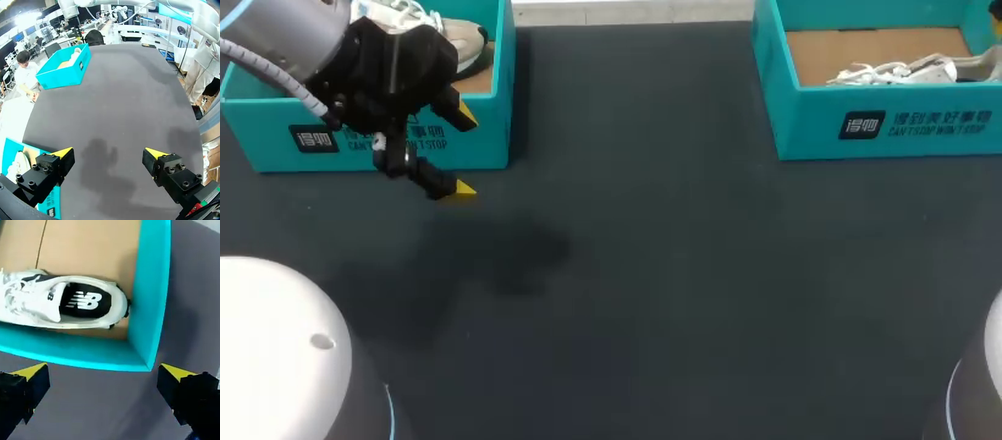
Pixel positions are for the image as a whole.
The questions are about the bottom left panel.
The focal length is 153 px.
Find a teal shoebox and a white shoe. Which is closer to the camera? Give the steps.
Teal shoebox: pixel (151, 263), depth ≈ 21.3 cm
White shoe: pixel (54, 301), depth ≈ 19.1 cm
Depths: 19.1 < 21.3
Closer to the camera: white shoe
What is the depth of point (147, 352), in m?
0.192
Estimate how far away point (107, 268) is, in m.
0.301
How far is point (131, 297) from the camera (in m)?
0.310
